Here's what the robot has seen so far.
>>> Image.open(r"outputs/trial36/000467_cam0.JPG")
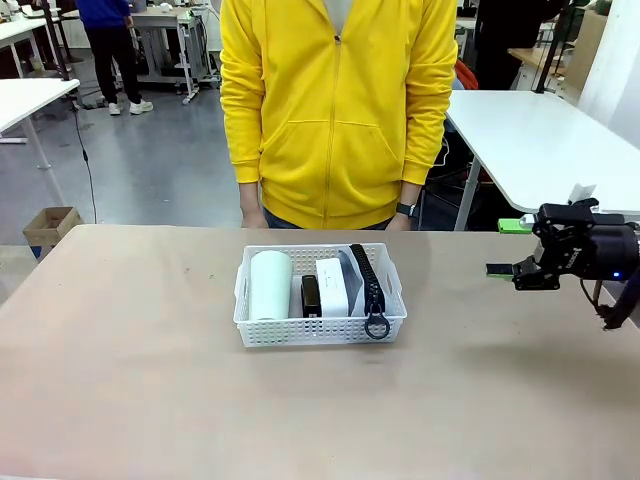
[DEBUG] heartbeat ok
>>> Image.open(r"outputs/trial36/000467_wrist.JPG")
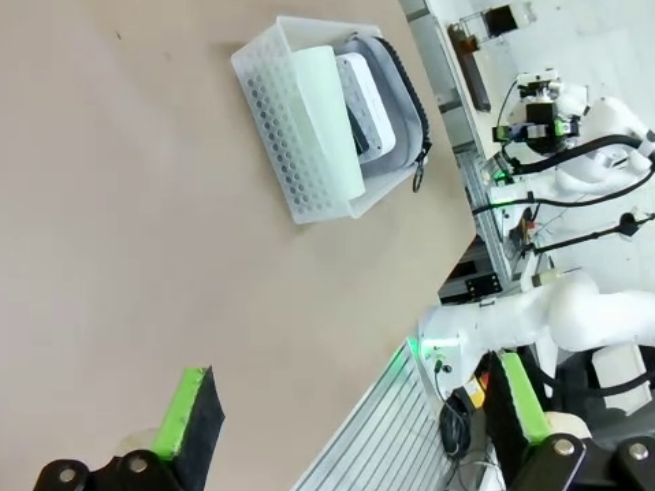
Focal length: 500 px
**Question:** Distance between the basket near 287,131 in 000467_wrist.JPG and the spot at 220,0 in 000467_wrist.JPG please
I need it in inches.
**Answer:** 6.8 inches

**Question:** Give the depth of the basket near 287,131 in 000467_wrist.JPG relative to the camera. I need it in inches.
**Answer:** 19.4 inches

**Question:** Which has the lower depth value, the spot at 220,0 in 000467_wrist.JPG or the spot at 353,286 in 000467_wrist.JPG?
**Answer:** the spot at 220,0 in 000467_wrist.JPG

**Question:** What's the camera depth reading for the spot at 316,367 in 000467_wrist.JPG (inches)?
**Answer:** 20.0 inches

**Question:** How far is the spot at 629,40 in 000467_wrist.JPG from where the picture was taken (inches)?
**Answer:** 97.0 inches

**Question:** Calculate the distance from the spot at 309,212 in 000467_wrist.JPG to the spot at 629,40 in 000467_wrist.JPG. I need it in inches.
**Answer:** 116.3 inches

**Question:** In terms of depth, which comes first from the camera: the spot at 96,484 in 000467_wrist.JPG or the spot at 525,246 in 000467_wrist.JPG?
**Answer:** the spot at 96,484 in 000467_wrist.JPG

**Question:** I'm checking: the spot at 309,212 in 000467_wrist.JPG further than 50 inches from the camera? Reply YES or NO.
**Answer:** NO

